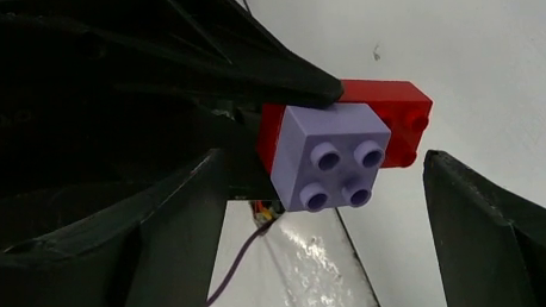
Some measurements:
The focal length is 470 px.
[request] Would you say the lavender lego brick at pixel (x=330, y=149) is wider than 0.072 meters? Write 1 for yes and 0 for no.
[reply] 0
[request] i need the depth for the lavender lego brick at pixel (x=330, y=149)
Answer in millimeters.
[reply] I'd say 145 millimeters.
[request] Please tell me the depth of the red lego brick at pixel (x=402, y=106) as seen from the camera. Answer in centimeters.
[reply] 18.0 centimeters from the camera.
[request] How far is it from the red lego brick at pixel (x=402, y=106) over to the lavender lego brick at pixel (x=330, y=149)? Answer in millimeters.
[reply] I get 47 millimeters.
